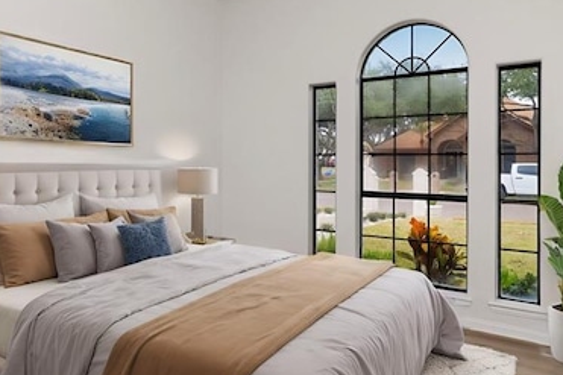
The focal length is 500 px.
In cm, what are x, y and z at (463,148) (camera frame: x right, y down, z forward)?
(149, -34, 437)

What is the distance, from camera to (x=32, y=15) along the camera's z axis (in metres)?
3.32

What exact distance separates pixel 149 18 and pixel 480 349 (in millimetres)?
3766

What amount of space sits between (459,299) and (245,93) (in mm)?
2802

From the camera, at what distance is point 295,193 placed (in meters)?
5.01

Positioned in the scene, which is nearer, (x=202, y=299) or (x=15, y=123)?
(x=202, y=299)

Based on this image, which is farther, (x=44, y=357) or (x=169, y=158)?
(x=169, y=158)

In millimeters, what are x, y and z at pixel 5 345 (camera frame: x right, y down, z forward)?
(-1387, 794, 2380)

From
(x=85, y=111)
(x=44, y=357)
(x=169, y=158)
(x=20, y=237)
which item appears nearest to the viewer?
(x=44, y=357)

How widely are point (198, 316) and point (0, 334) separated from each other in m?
1.10

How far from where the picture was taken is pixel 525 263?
4.19 metres

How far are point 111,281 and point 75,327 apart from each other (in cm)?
55

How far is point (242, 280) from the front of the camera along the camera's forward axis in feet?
9.39

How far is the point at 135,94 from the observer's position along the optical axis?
4253 millimetres

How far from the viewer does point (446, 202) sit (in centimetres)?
446

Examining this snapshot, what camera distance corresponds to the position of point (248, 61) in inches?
206

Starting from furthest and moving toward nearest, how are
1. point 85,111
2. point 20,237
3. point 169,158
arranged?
point 169,158 > point 85,111 > point 20,237

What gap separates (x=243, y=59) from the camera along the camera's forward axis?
17.3 feet

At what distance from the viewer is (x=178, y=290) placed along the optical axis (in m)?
2.55

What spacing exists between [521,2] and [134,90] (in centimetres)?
316

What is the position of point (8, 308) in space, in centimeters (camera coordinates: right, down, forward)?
(-138, 62, 239)

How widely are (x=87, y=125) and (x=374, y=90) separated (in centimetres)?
259

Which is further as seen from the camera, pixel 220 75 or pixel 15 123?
pixel 220 75
